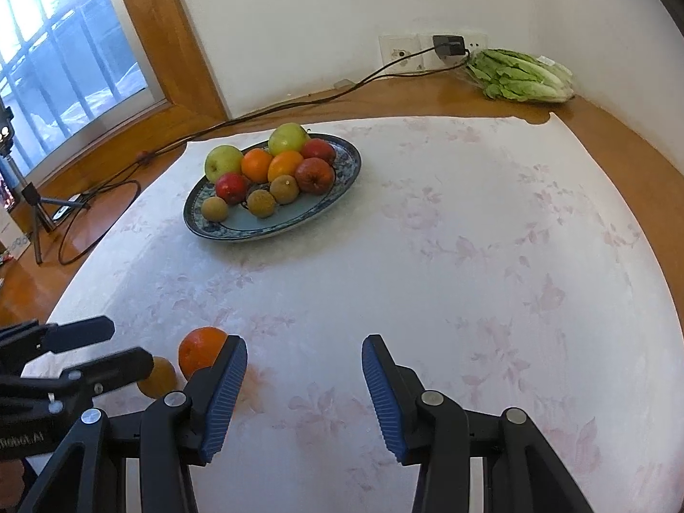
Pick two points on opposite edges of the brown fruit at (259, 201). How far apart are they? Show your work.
Actual span ~ 2.5 cm
Opposite edges: (251, 193), (272, 214)
Span in pixels = sqrt((272 - 251)**2 + (214 - 193)**2) = 30 px
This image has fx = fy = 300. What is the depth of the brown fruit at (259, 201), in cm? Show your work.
Distance from the camera = focal length * actual span / span in pixels = 300 * 2.5 / 30 = 25.0 cm
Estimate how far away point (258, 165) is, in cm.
26.9
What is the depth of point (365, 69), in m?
0.489
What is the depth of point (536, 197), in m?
0.188
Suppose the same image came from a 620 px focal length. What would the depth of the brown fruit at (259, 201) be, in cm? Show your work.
Distance from the camera = focal length * actual span / span in pixels = 620 * 2.5 / 30 = 51.7 cm
